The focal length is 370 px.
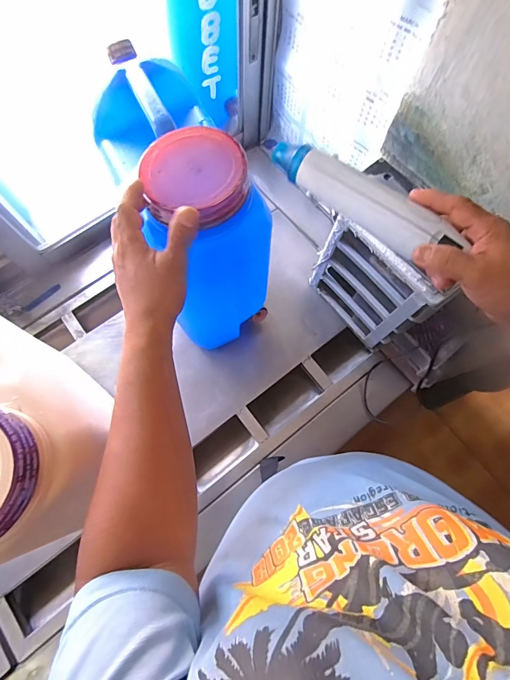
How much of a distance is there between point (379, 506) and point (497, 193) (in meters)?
0.489

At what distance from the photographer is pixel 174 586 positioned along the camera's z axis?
0.910ft

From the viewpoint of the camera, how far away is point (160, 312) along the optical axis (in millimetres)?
340

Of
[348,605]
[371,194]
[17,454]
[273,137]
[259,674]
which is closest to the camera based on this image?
[259,674]

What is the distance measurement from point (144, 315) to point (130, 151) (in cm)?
30.4

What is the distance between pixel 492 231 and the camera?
12.19 inches

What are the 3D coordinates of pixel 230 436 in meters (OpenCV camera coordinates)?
(-0.055, 0.217, 0.830)

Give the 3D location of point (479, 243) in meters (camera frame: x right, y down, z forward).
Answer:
(0.192, -0.083, 0.316)

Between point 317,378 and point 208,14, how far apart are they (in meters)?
0.742

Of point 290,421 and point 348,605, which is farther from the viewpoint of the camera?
point 290,421

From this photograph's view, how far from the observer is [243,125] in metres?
0.926

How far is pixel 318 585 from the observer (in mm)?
267

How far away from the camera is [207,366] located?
2.536ft

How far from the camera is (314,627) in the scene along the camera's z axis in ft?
0.686

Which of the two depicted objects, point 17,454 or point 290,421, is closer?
point 17,454

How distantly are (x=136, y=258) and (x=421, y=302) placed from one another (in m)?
0.436

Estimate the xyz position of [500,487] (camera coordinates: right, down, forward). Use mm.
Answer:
(892, 534, 1341)

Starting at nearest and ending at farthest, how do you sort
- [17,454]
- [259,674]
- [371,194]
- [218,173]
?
1. [259,674]
2. [17,454]
3. [371,194]
4. [218,173]

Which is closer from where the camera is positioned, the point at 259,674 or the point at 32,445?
the point at 259,674

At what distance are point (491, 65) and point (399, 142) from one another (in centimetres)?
16.8

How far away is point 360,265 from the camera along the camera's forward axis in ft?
2.123

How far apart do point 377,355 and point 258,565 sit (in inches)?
21.85

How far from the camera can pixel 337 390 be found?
769mm
